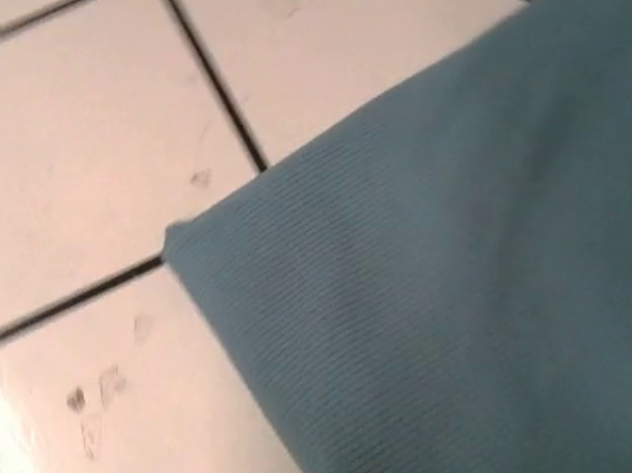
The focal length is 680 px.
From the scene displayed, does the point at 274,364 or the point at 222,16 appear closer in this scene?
the point at 274,364

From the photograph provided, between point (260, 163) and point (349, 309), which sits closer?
point (349, 309)

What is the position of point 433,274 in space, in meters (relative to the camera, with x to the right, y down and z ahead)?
(0.027, 0.009, 0.157)

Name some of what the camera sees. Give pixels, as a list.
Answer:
- cloth (576,301)

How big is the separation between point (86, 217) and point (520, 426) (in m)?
0.130

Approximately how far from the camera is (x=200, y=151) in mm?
201

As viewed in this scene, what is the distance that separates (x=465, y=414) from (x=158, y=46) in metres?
0.148

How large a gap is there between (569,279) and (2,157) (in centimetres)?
16.4

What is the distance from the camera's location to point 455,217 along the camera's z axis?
16.2cm

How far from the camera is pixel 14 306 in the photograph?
0.606 feet

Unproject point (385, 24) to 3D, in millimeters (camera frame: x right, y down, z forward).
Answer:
(21, -66, 216)

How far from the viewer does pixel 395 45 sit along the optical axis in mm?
213

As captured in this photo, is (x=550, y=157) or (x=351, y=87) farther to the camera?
(x=351, y=87)

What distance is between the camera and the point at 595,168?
0.169 metres

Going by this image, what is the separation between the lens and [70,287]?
18.6cm

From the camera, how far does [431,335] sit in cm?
15.1

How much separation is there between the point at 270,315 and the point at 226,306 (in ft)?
0.041

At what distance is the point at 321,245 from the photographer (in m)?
0.161
